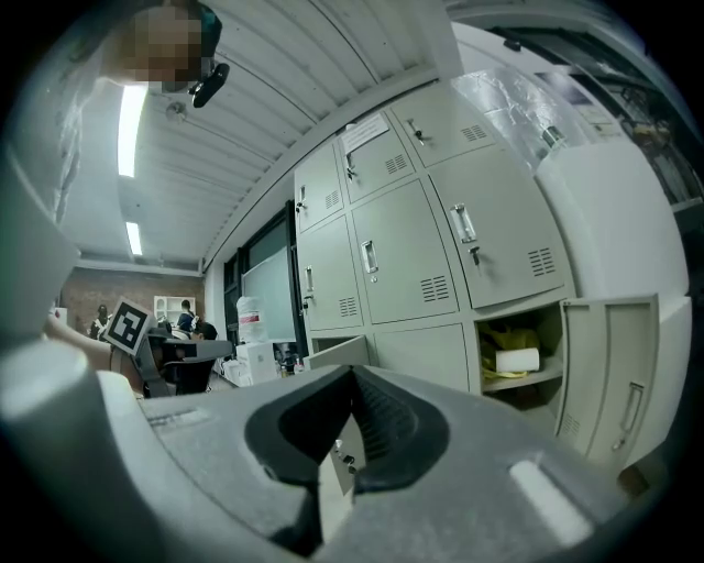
<question>What depth does the camera see the spot at pixel (304,207) at?</question>
<answer>76.2 centimetres</answer>
<question>Of the spot at pixel (341,354) and the spot at pixel (312,350), which sits deeper in the scene?</question>
<answer>the spot at pixel (312,350)</answer>
<question>In this image, which is closer: the spot at pixel (408,257) or the spot at pixel (217,316)?</question>
<answer>the spot at pixel (408,257)</answer>
<question>Check whether the distance from the camera to the spot at pixel (433,197) exceeds 20 centimetres. (yes/no)</question>
<answer>yes</answer>
<question>Depth to the spot at pixel (404,163), please.</question>
<answer>48.9 centimetres</answer>
<question>How far is it from the spot at pixel (433,197) over to the spot at pixel (408,257)?</question>
<answer>20.0 centimetres</answer>
